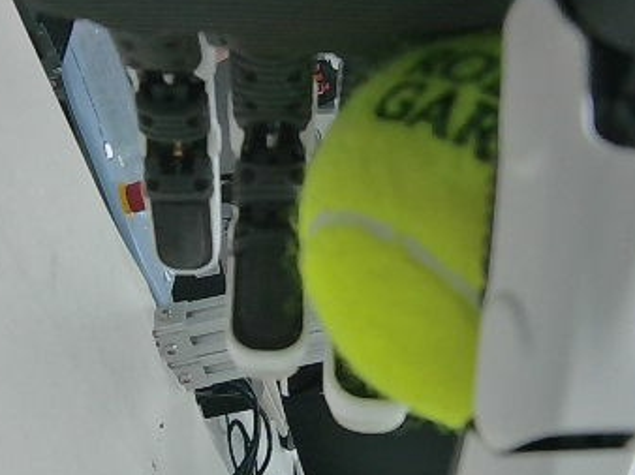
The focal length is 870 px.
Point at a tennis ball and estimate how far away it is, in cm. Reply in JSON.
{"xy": [395, 209], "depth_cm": 9.6}
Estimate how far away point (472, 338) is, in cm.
9.9
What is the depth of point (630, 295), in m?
0.075
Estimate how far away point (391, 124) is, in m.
0.095
